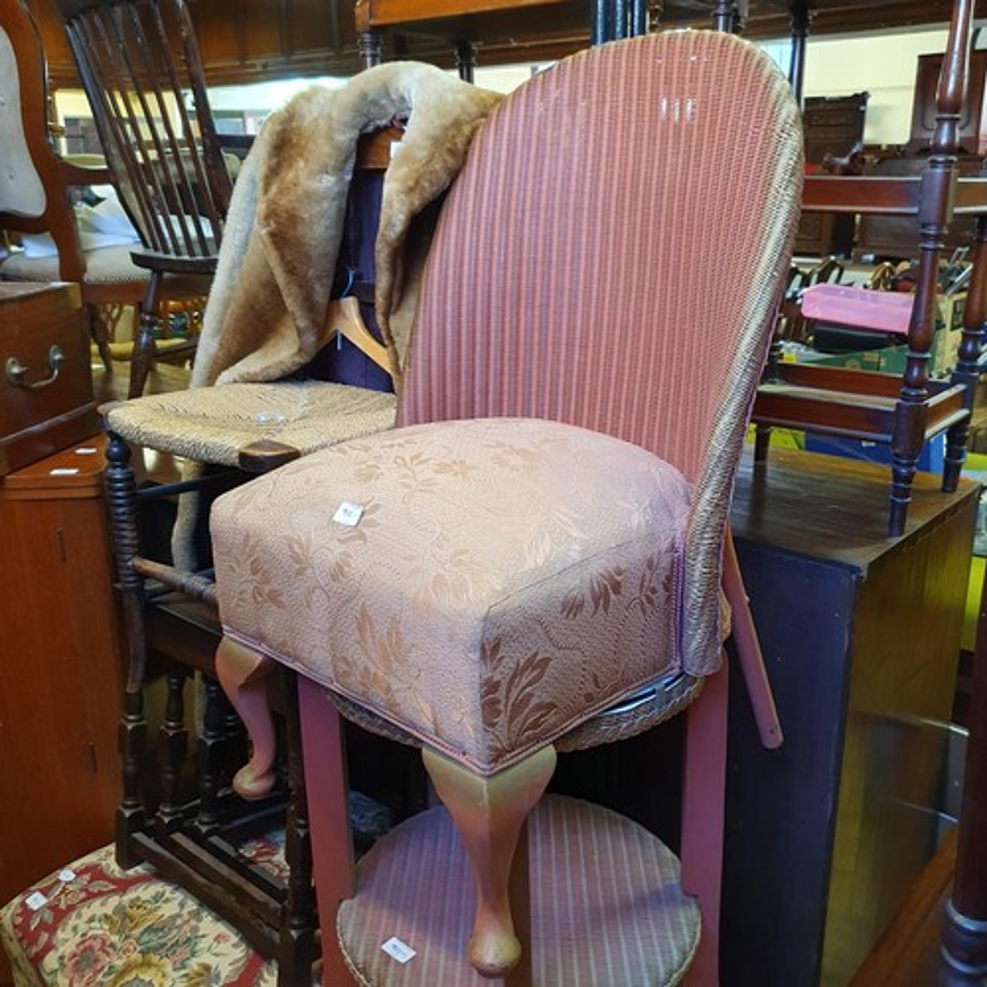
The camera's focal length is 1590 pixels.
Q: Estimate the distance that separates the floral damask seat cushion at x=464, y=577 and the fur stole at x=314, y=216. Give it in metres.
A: 0.861
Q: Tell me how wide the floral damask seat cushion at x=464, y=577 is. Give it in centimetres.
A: 47.9
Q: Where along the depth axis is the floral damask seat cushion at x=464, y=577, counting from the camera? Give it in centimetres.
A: 155.6
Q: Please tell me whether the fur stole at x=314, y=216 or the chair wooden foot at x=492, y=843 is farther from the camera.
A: fur stole
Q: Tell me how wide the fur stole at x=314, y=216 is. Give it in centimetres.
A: 29.7
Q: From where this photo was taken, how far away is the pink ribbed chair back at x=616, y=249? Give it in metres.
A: 1.876
